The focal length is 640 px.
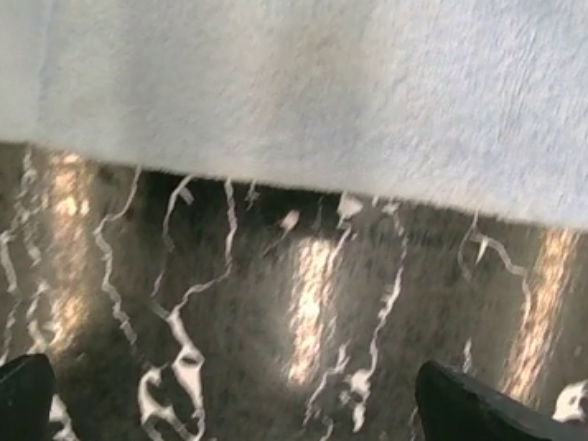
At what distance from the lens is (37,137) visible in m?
0.209

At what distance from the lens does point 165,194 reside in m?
0.221

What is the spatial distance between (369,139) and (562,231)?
0.081m

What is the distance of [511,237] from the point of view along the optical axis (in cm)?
23.8

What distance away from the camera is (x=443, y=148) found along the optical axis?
21.9 centimetres

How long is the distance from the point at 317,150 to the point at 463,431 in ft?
0.391

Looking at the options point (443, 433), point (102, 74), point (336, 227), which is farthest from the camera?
point (336, 227)

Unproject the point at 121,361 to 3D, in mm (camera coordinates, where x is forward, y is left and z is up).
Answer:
(236, 66, -53)

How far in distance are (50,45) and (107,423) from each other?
141 millimetres

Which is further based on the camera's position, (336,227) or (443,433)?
(336,227)

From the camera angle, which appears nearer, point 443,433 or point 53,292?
point 443,433

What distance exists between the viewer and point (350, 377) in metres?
0.247

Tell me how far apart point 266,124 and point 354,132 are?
2.9 cm

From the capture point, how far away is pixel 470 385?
12.1 cm

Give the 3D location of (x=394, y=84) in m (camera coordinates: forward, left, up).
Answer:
(0.214, -0.032, 0.043)

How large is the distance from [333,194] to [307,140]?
0.89 inches

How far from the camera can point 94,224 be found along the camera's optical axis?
0.221m

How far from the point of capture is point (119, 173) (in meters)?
0.217

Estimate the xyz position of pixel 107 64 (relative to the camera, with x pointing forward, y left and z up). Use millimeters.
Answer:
(206, 59, 49)

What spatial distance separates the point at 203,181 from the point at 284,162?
29 mm

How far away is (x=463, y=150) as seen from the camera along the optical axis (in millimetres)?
220

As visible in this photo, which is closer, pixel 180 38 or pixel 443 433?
pixel 443 433

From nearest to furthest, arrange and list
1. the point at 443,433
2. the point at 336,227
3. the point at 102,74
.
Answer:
the point at 443,433, the point at 102,74, the point at 336,227
